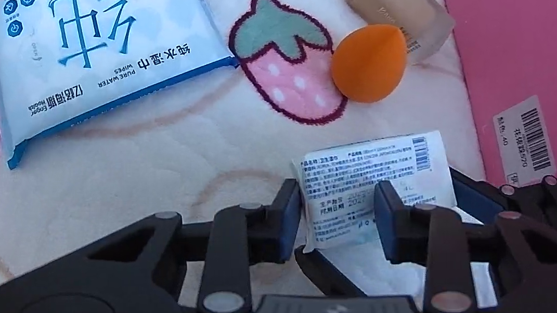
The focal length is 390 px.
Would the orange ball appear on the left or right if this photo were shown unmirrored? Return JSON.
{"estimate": "right"}

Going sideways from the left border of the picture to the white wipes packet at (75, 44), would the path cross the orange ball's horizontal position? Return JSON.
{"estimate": "no"}

